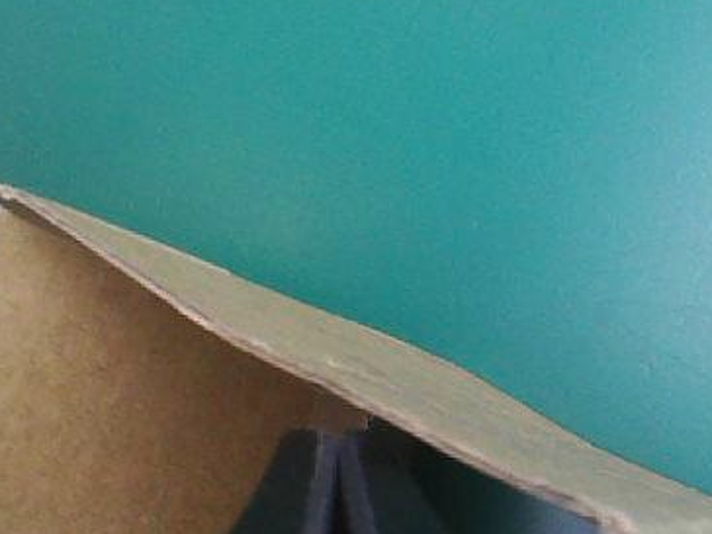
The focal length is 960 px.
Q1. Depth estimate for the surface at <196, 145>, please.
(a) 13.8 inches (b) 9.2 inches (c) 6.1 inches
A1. (a) 13.8 inches

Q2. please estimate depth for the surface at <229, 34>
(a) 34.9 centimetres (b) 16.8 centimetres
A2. (a) 34.9 centimetres

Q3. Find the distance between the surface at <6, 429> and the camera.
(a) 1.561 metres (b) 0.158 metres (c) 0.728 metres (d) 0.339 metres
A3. (b) 0.158 metres

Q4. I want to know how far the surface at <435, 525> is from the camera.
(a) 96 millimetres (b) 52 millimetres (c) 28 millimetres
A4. (a) 96 millimetres

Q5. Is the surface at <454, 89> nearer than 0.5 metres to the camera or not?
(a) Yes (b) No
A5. (a) Yes

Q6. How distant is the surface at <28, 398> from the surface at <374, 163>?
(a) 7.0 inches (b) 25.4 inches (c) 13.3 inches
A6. (a) 7.0 inches

